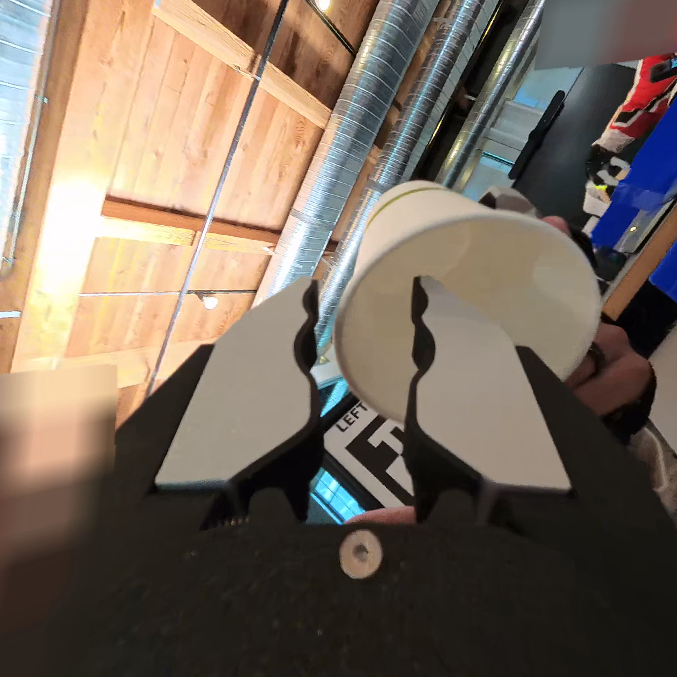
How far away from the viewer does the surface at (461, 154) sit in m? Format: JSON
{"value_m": 4.25}

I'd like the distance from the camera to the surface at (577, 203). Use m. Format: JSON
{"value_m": 3.18}

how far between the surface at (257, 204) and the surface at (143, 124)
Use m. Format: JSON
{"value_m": 1.16}

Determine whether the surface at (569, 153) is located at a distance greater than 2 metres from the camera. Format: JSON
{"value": true}

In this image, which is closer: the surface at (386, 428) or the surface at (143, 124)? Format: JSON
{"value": "surface at (386, 428)"}

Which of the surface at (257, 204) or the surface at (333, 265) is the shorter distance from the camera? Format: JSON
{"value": "surface at (257, 204)"}

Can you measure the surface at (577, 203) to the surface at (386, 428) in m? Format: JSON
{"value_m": 3.67}

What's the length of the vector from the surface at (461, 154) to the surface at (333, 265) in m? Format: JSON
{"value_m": 2.26}

